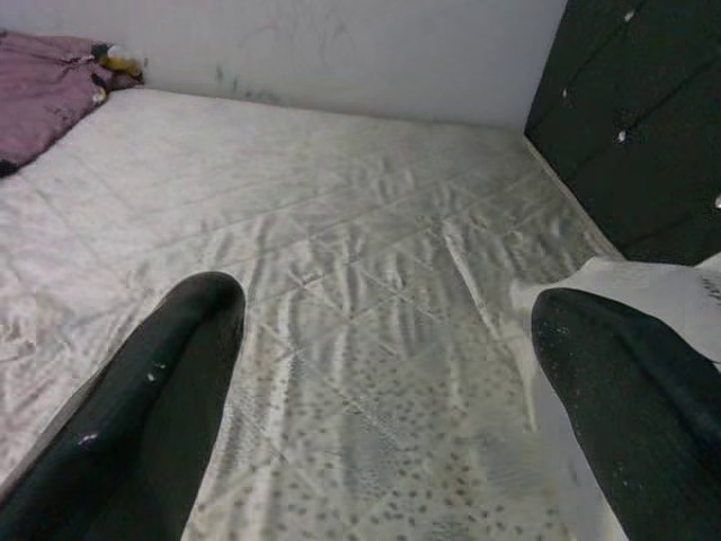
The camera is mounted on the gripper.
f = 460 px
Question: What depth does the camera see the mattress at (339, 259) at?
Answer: 744 mm.

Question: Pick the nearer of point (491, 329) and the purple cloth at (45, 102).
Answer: Point (491, 329).

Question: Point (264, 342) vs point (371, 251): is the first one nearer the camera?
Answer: Yep.

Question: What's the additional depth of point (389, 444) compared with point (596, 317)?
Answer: 417 mm.

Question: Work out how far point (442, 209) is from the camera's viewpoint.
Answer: 915 mm.

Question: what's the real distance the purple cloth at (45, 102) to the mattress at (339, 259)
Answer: 798 mm.

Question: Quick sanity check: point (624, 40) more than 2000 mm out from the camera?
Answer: Nope.

